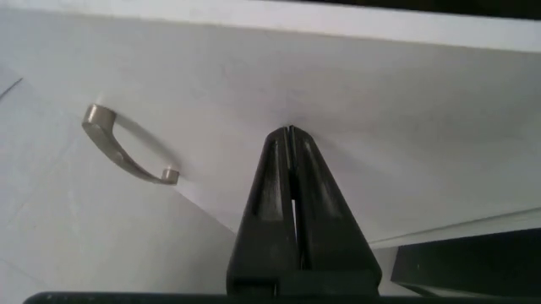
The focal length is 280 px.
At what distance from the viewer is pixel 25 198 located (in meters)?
0.854

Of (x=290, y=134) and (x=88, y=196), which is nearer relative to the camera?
(x=290, y=134)

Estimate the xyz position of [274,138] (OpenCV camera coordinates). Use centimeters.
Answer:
(0.3, -0.6, 15.0)

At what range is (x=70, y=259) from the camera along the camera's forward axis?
0.780 meters

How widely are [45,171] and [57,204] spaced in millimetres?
134

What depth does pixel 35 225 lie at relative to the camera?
81.9cm

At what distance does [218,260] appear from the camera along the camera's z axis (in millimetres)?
766

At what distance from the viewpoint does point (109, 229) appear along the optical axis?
2.639 ft

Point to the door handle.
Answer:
(117,154)

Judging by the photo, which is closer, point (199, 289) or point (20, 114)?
point (199, 289)

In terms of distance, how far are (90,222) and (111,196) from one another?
0.091 meters

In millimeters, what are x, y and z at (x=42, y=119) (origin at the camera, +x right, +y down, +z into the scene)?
(-797, -107, 972)

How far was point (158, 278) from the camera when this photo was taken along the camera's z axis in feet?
2.455

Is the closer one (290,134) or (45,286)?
(290,134)

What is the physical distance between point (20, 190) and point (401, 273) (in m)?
1.177

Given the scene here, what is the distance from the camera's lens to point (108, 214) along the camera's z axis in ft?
2.692

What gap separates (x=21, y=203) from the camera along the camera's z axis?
2.777 ft

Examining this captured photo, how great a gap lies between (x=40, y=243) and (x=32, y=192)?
17.1 centimetres
